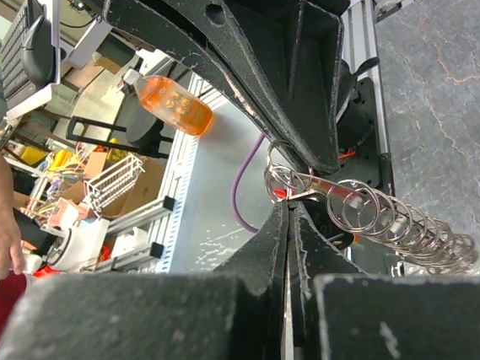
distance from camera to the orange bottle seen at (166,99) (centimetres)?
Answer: 77.7 centimetres
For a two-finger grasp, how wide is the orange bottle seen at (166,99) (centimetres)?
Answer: 8.2 centimetres
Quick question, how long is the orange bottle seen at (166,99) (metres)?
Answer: 0.202 metres
